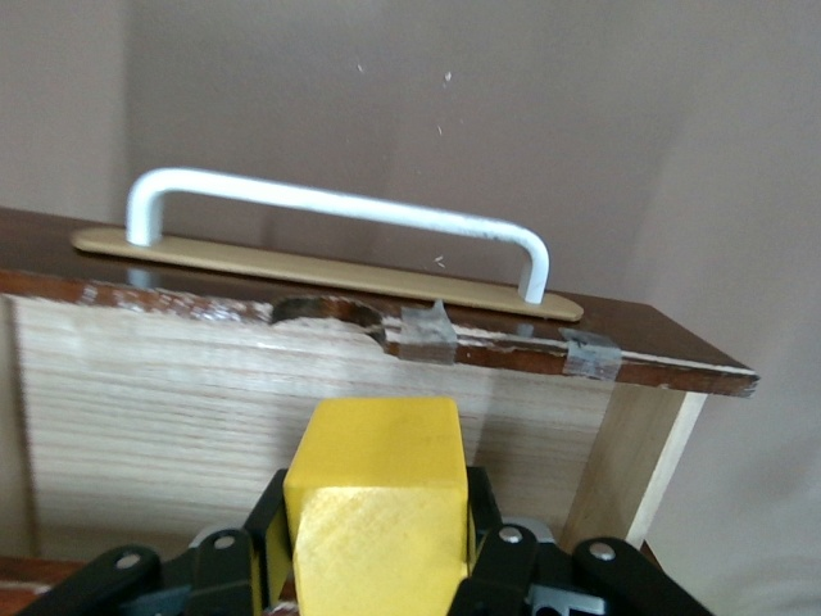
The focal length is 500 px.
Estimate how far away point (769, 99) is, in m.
0.33
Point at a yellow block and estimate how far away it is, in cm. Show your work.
Position in the image: (376, 501)
Endpoints: (286, 508), (469, 505)
Span in the image = sqrt((469 - 286)**2 + (508 - 505)**2) = 183 px
Real span ~ 4.9 cm
Distance = focal length * real span / span in the image = 500 * 4.9 / 183 = 13.4 cm
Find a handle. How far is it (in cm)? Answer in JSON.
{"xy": [341, 212], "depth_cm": 19.0}
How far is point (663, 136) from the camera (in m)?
0.33
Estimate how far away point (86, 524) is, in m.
0.27
